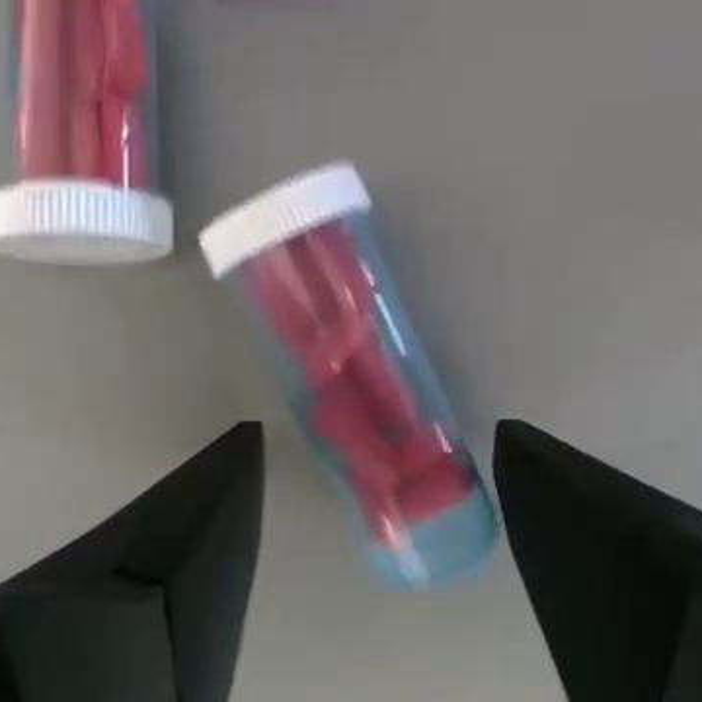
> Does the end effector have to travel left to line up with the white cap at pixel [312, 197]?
yes
